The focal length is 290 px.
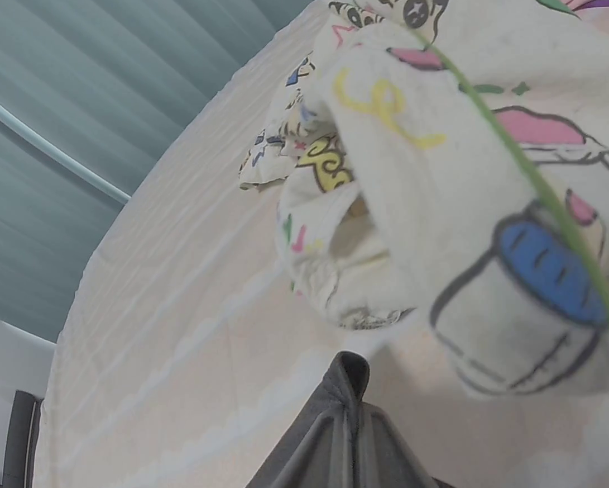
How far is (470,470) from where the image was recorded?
0.064m

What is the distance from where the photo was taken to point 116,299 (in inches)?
17.62

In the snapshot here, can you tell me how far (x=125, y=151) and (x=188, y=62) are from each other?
49.9cm

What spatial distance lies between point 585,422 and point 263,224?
0.209 meters

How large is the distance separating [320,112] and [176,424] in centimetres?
20.9

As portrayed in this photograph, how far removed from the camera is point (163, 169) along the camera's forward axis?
0.768 meters

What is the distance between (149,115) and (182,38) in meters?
0.363

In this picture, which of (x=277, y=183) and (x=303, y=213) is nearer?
(x=303, y=213)

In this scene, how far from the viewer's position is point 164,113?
120.2cm

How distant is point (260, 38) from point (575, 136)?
4.522 feet

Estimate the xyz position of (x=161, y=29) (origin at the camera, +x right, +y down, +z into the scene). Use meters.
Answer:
(-0.607, -0.866, 0.983)

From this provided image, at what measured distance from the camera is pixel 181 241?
333mm

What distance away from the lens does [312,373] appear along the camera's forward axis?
0.122 metres

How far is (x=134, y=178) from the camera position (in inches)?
52.87

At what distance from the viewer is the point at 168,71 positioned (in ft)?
3.600

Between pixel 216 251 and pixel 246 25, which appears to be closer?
pixel 216 251

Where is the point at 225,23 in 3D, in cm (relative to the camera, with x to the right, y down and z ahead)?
(-34.8, -90.4, 103.3)

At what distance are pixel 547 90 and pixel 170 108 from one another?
4.701 ft

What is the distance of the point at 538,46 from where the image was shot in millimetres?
56

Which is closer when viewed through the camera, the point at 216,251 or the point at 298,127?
the point at 298,127

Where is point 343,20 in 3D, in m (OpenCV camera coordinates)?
(0.017, -0.118, 0.132)

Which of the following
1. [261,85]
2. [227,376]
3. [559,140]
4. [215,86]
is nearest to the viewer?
[559,140]

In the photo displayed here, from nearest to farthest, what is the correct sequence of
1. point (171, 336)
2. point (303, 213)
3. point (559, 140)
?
point (559, 140)
point (303, 213)
point (171, 336)
